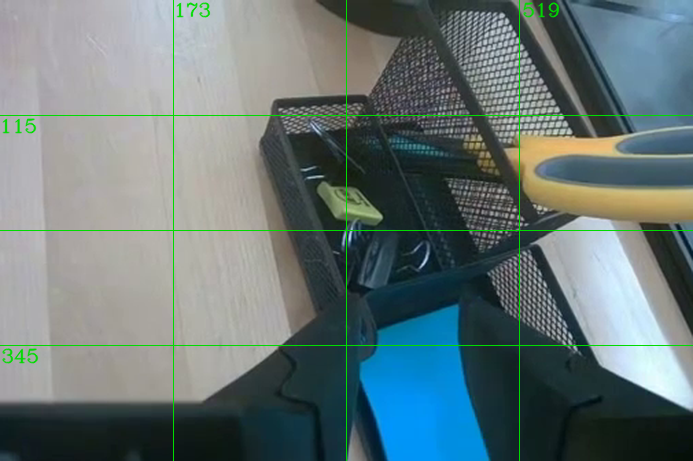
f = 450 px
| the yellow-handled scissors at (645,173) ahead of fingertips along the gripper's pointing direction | 1.3 in |
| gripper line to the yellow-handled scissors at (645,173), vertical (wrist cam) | up 1.2 in |
